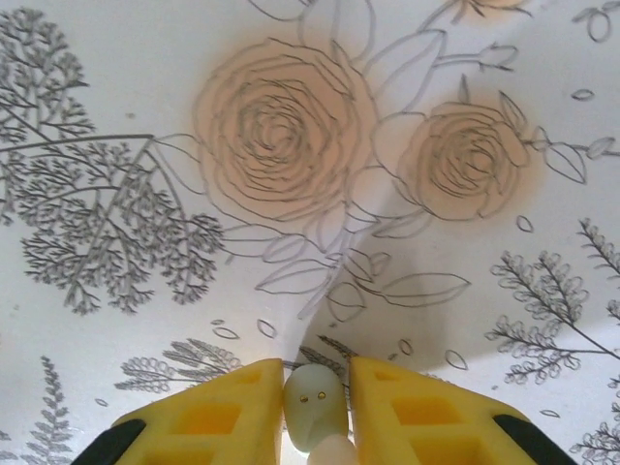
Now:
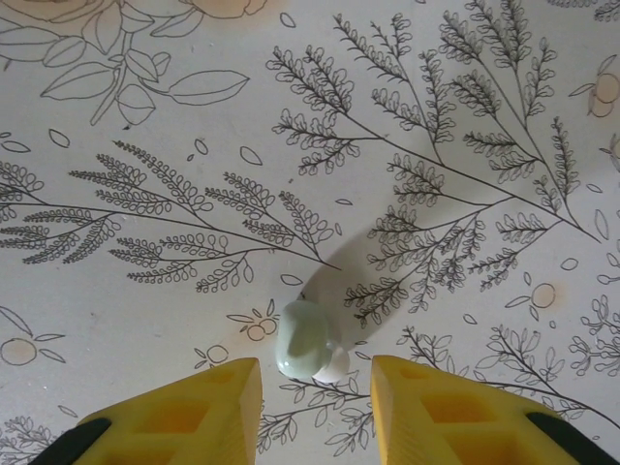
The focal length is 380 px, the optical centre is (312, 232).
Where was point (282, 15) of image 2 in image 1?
[519, 219]
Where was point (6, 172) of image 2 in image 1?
[213, 355]
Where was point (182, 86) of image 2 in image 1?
[397, 287]
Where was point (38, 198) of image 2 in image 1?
hidden
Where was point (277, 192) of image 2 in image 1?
hidden
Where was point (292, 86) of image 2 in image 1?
[515, 293]
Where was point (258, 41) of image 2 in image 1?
[487, 244]
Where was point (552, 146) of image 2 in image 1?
out of view
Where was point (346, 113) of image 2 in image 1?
[572, 324]
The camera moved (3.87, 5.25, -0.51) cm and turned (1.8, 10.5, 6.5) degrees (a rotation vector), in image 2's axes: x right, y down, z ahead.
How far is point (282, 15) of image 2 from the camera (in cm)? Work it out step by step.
In image 1: (519, 219)
Lens distortion: small
Without the rotation = (519, 219) rotated by (-1.8, -10.5, -6.5) degrees = (434, 214)
Disparity in y = 214 − 15 = 199 px
Pixels from centre = 214 − 232 = -18 px
Depth = (focal length × move down − pixels from centre × move ahead) / disparity = (380 × 5.25 − (-18) × (-0.51)) / 199 = (1995 − 9.18) / 199 = 1985.82 / 199 = 10.0 cm
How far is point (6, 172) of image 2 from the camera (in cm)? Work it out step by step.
In image 1: (213, 355)
Lens distortion: small
Without the rotation = (213, 355) rotated by (-1.8, -10.5, -6.5) degrees = (149, 392)
Disparity in y = 392 − 172 = 220 px
Pixels from centre = 392 − 232 = 160 px
Depth = (focal length × move down − pixels from centre × move ahead) / disparity = (380 × 5.25 − 160 × (-0.51)) / 220 = (1995 − (-81.6)) / 220 = 2076.6 / 220 = 9.4 cm
